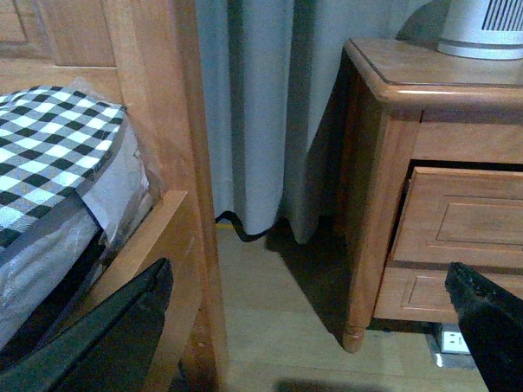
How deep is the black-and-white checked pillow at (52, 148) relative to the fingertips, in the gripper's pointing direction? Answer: 15.0 cm
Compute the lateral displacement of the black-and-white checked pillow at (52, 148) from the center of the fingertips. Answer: left: 16.6 cm
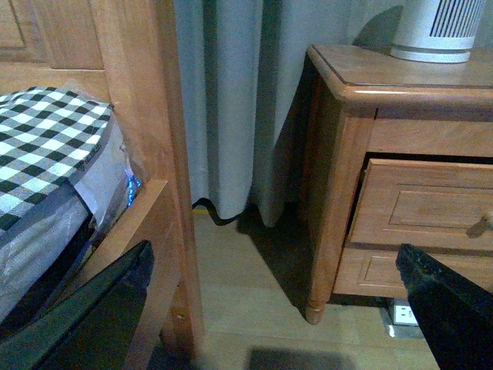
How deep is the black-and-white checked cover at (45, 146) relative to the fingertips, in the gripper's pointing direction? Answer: 14.6 cm
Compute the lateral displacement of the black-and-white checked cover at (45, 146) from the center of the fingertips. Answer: left: 16.5 cm
